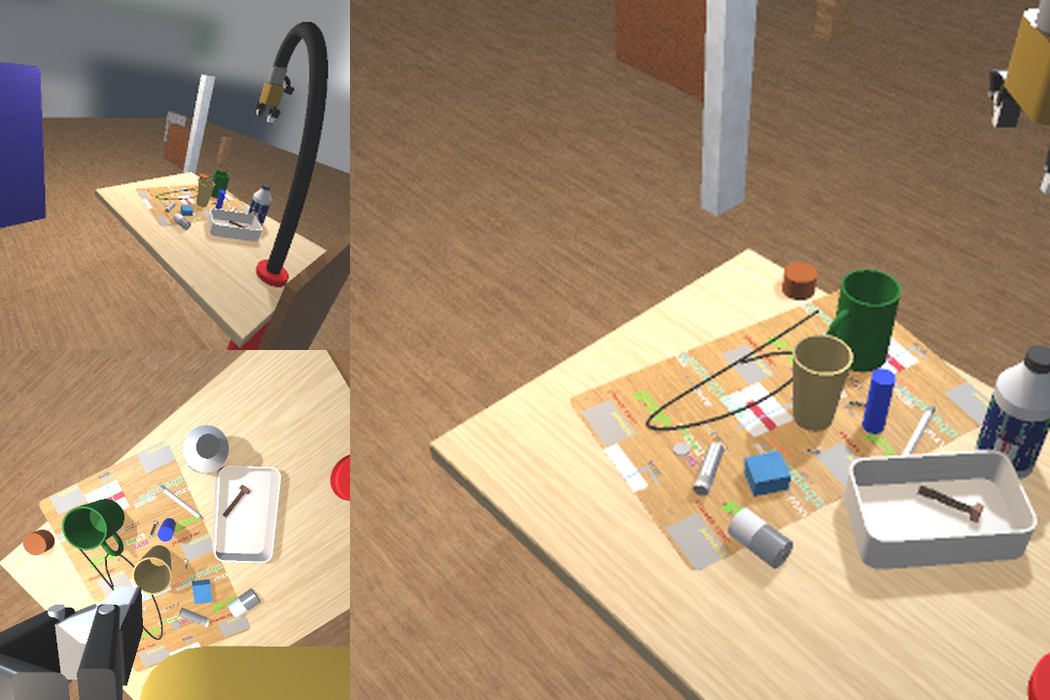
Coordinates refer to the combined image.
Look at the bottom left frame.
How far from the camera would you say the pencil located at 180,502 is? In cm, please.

48.1 cm

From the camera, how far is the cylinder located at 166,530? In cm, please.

42.1 cm

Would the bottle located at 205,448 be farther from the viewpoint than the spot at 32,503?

nope

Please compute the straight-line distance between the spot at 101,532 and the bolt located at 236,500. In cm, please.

27.7 cm

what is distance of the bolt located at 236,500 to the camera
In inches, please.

18.3 in

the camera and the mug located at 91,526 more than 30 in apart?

nope

